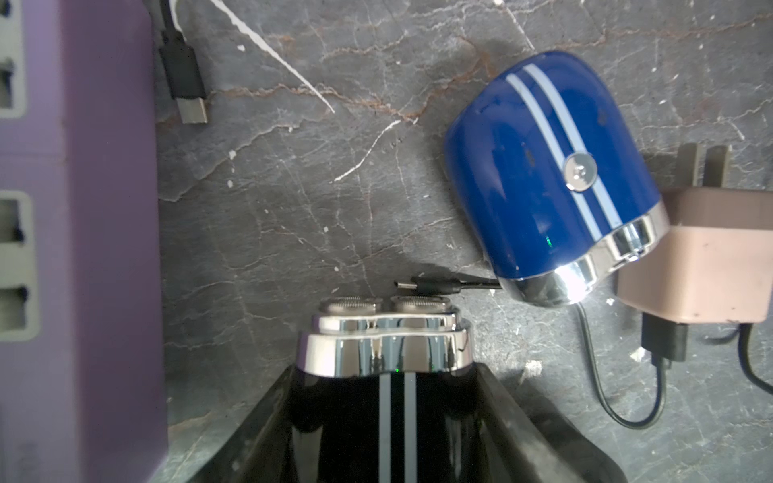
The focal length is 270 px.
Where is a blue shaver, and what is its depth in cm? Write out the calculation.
Pixel: (557, 190)
Edge pixels: (499, 75), (600, 280)
Apparent size = sqrt((600 - 499)^2 + (280 - 75)^2) = 229 px
Actual size ≈ 6.5 cm
Distance from the camera = focal length * actual size / apparent size = 270 * 6.5 / 229 = 7.7 cm
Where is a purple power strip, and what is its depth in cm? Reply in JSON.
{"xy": [81, 376], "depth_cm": 6.9}
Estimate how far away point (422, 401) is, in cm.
6.5
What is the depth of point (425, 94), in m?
0.104
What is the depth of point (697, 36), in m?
0.116
